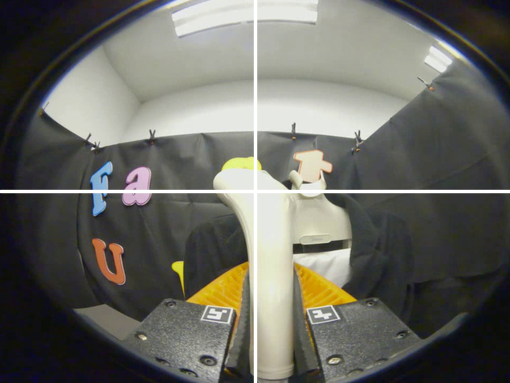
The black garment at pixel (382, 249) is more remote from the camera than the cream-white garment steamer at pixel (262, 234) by 7 cm.
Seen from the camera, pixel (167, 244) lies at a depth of 65 cm.
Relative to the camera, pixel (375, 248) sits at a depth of 18 cm.
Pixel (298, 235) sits 22 cm from the camera.
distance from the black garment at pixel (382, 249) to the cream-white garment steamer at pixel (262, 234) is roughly 20 cm
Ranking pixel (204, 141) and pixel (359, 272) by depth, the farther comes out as pixel (204, 141).
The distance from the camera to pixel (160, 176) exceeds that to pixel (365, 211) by 52 cm.
